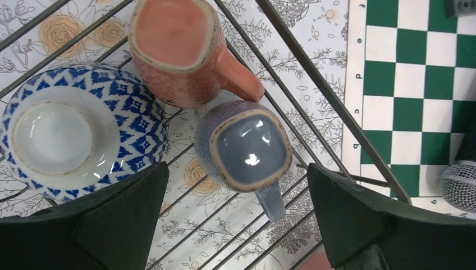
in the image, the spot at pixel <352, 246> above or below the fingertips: below
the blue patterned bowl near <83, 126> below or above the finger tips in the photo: above
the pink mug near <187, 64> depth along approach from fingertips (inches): 1
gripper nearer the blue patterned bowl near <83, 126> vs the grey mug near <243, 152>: grey mug
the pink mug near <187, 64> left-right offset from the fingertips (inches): left 1
